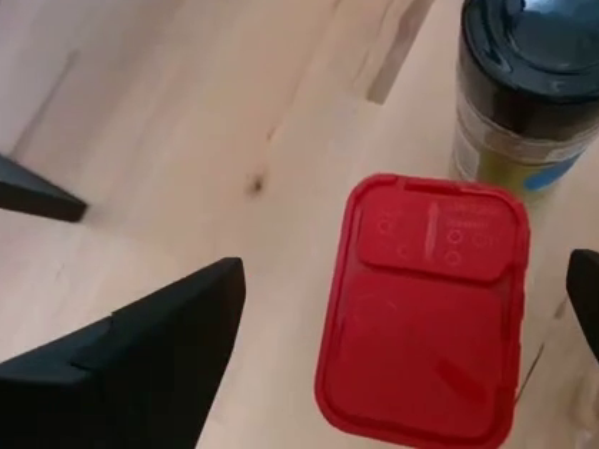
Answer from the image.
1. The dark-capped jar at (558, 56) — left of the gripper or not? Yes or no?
no
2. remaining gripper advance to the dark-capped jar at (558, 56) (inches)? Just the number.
0.4
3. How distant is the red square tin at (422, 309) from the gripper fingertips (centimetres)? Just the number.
1.3
